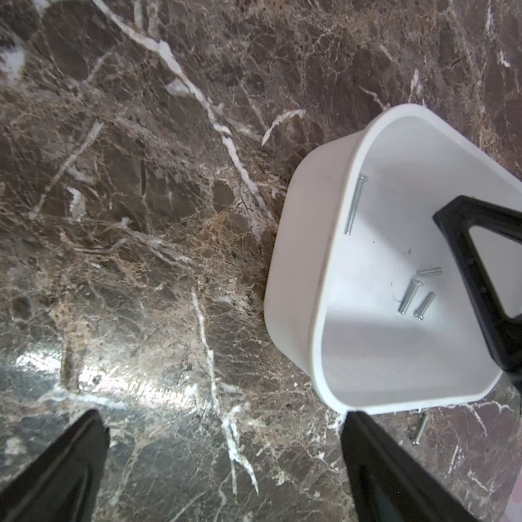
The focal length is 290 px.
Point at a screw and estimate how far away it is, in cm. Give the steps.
Position in the image: (415, 283)
Endpoints: (399, 312), (417, 279)
Size in pixels = sqrt((417 - 399)^2 + (312 - 279)^2) = 38 px
Physical size: about 3.3 cm
Depth = focal length * physical size / size in pixels = 290 * 3.3 / 38 = 25.2 cm
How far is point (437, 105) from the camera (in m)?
0.26
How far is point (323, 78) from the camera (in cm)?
20.3
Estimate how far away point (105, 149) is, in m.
0.15
